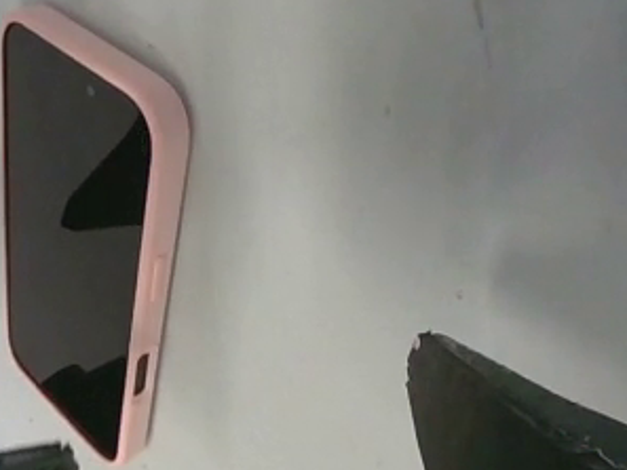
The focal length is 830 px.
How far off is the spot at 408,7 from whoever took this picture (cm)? Approximately 16.0 cm.
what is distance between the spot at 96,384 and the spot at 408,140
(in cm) Approximately 15.4 cm.
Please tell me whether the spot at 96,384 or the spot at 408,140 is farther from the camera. The spot at 96,384.
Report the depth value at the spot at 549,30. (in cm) Approximately 14.5 cm.
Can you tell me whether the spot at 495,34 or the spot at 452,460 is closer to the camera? The spot at 452,460.
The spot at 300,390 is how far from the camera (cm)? Approximately 22.1 cm.
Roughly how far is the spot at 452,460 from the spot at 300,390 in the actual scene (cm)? Approximately 9.5 cm.
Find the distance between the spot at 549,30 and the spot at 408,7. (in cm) Approximately 2.7 cm.
